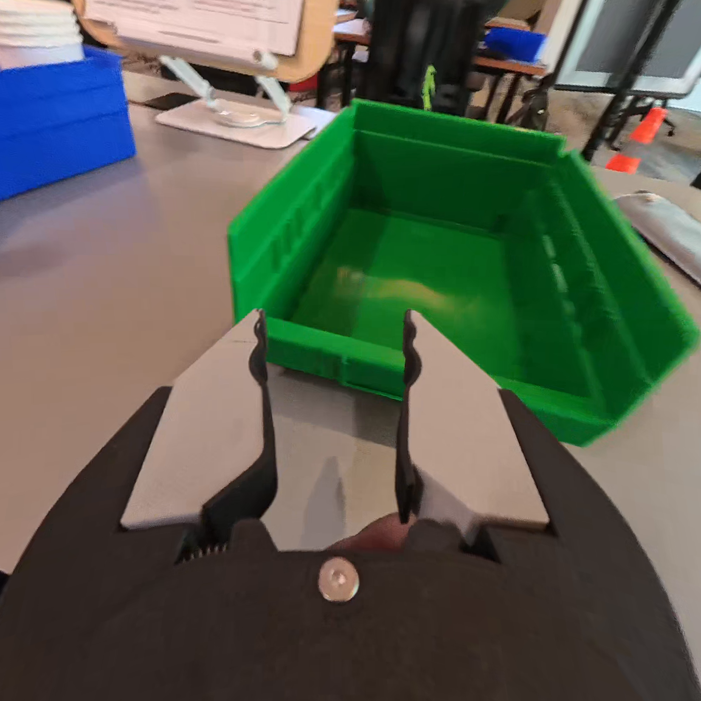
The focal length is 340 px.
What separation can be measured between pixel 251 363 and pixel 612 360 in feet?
0.610

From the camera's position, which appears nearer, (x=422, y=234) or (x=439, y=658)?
(x=439, y=658)

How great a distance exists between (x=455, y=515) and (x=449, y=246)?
13.19 inches

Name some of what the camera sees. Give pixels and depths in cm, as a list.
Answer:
- grey flat pouch (688, 245): 40.4 cm
- blue bin (26, 130): 31.2 cm
- empty green bin (414, 272): 32.4 cm

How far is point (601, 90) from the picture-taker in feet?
2.147

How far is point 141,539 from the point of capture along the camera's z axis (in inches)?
2.26

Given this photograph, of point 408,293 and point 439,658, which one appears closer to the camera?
point 439,658

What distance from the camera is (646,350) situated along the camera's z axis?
0.168 metres

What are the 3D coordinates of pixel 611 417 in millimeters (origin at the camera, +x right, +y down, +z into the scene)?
(129, 33, 176)

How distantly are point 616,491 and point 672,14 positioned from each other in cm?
78.4

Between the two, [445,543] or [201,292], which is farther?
[201,292]

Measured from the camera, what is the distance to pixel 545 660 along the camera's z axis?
0.044 m

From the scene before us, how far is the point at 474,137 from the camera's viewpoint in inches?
12.97

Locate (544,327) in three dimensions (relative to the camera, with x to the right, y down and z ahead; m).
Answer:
(0.139, -0.017, 0.251)

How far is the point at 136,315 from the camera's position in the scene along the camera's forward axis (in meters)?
0.252

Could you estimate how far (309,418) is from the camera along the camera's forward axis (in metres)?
0.214

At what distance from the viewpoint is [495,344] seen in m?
0.275

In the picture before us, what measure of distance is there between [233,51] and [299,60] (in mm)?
77
